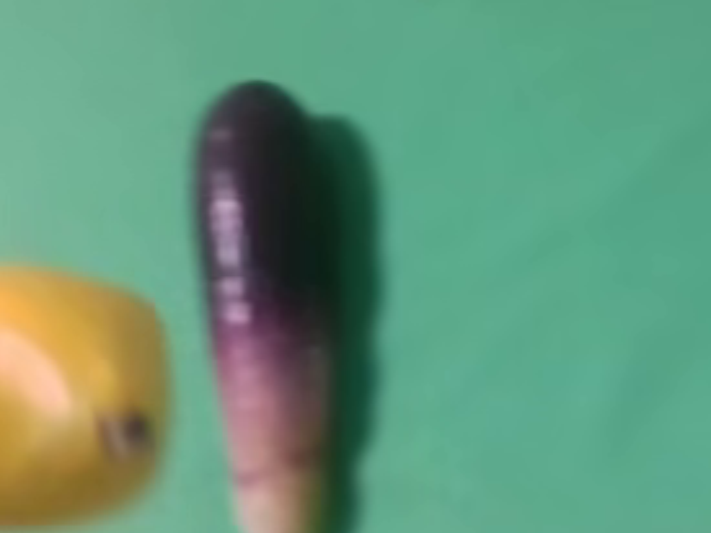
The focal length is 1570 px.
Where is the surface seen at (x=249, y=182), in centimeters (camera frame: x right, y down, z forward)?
(-3.2, -2.6, 48.4)

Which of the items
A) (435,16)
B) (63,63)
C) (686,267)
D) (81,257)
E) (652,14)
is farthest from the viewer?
(63,63)

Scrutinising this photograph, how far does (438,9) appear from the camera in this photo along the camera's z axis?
1.695 ft

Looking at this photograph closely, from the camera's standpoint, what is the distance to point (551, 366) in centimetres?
44.2

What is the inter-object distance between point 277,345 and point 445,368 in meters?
0.050

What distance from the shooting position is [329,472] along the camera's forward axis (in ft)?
1.544

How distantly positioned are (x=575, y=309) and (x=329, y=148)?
119 millimetres

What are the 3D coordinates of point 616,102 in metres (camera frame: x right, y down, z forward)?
(0.077, -0.048, 0.459)

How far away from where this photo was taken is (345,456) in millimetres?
475

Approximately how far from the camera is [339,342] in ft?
1.611

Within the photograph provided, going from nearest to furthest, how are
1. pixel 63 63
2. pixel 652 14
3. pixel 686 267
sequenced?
pixel 686 267 → pixel 652 14 → pixel 63 63

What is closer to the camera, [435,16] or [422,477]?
[422,477]

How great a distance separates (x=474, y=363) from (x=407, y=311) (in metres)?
0.032

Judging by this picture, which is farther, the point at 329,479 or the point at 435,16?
the point at 435,16

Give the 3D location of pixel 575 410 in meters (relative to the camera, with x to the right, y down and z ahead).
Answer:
(0.060, 0.039, 0.432)

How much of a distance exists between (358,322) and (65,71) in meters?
0.199

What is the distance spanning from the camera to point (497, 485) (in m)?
0.440

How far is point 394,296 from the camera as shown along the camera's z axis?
48.5 cm

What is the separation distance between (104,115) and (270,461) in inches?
7.55

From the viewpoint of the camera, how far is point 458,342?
0.464 metres

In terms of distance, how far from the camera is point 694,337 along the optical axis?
41.7 cm

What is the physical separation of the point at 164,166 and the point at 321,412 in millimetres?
140

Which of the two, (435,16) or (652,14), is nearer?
(652,14)
